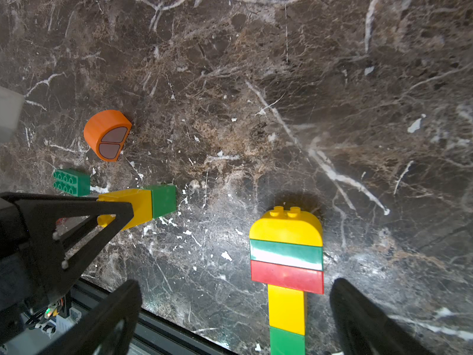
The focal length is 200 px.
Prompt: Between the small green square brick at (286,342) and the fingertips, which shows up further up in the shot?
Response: The fingertips.

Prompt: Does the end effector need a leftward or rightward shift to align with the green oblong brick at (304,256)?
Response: Right.

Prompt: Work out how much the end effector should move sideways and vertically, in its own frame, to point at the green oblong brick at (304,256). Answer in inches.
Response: Right 2.2 in, then down 1.7 in.

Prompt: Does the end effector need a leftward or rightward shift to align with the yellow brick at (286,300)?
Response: Right.

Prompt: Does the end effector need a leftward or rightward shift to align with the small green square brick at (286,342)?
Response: Right.

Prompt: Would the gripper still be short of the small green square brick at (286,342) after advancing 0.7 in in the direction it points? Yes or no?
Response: Yes.

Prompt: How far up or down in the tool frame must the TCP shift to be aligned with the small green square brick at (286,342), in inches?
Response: Down 4.7 in.

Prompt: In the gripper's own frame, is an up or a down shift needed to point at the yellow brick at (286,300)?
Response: Down.

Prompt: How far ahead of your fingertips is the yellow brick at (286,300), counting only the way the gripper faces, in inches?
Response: 2.0 in.

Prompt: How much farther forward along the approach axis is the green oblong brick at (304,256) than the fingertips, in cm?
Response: 6.0 cm.

